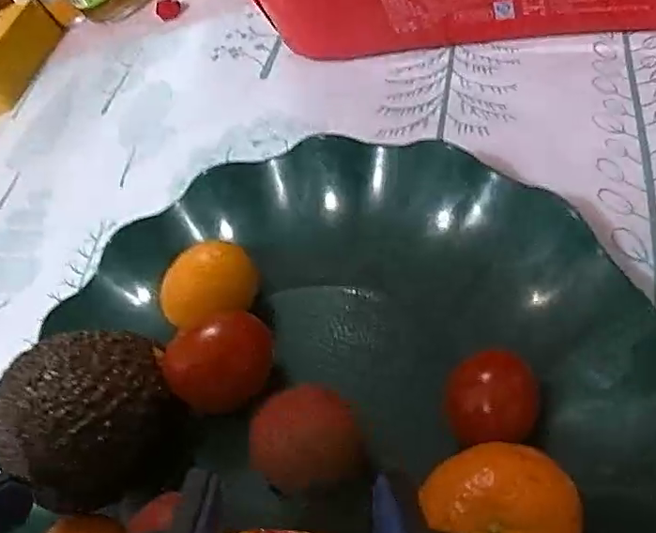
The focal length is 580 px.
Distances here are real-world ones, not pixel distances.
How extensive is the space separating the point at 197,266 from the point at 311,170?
0.055 m

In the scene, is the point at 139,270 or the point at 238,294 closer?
the point at 238,294

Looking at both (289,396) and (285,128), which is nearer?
(289,396)

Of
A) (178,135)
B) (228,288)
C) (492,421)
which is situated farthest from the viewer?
(178,135)

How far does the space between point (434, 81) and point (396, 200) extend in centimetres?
8.2

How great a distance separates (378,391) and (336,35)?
170 millimetres

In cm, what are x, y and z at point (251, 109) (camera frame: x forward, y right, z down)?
(28.2, -3.8, -8.0)

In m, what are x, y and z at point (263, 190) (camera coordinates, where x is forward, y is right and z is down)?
(0.218, -0.025, -0.030)

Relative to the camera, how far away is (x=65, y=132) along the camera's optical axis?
344mm

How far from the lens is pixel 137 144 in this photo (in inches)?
11.93

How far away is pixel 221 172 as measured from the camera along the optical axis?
0.733 feet

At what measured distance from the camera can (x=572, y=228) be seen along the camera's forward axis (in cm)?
16.3

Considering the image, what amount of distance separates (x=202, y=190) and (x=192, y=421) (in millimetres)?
91

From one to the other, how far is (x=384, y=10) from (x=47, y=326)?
0.199 metres

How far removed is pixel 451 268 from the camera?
0.618 feet

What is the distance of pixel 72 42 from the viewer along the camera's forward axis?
420 mm

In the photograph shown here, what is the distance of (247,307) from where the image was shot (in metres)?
0.200

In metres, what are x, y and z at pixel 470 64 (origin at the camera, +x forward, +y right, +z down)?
(0.247, 0.066, -0.094)

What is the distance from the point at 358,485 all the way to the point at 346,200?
100 mm

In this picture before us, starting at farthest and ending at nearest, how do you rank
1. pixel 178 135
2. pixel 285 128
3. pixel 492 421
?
pixel 178 135 → pixel 285 128 → pixel 492 421

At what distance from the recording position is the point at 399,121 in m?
0.244

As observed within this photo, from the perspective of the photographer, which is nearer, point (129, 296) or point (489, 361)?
point (489, 361)

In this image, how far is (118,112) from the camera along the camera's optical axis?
329 mm
